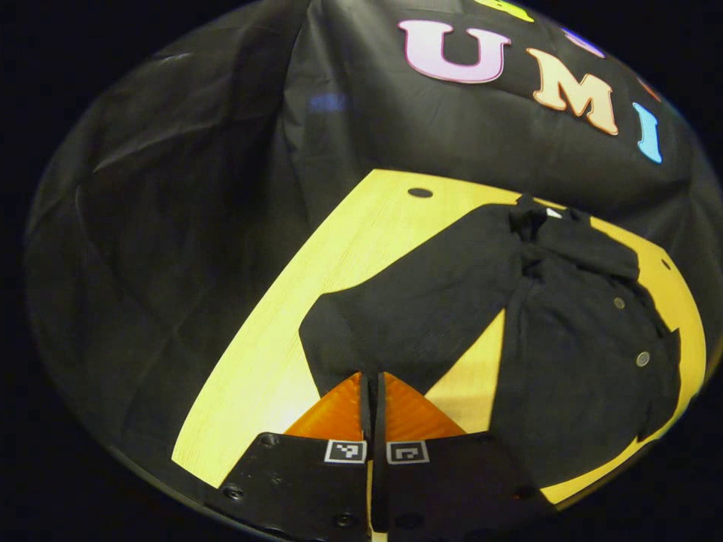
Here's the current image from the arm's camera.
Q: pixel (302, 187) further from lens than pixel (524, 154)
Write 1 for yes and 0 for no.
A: 1
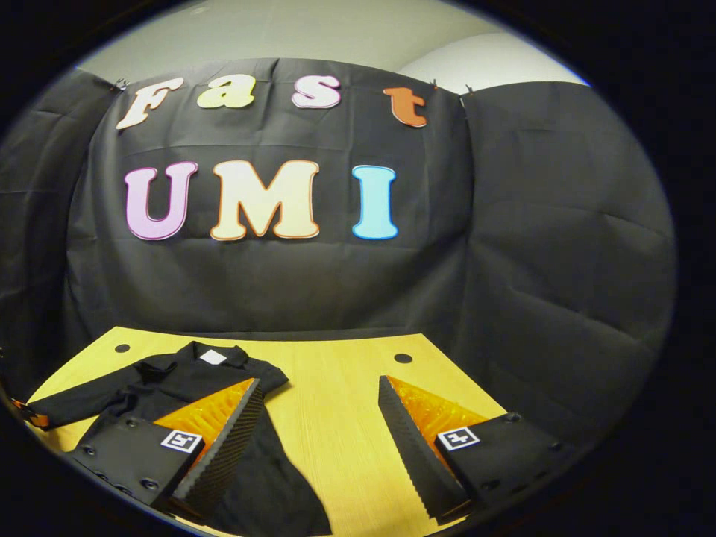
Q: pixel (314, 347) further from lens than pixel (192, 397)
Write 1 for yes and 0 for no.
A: 1
